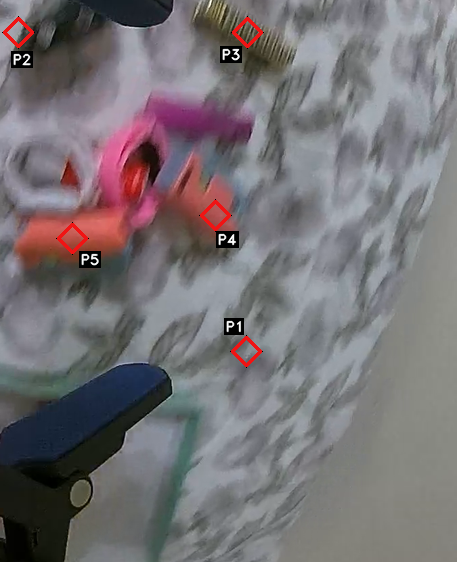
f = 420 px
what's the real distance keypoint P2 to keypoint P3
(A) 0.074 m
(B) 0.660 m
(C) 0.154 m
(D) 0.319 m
(C) 0.154 m
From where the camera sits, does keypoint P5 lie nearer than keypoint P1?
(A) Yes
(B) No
(A) Yes
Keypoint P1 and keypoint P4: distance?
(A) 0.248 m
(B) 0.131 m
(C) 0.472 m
(B) 0.131 m
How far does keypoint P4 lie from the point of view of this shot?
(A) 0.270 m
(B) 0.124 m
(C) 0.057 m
(A) 0.270 m
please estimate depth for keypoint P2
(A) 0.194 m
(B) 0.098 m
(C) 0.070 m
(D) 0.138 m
(A) 0.194 m
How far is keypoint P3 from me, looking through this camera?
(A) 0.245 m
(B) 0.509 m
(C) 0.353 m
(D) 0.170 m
(A) 0.245 m
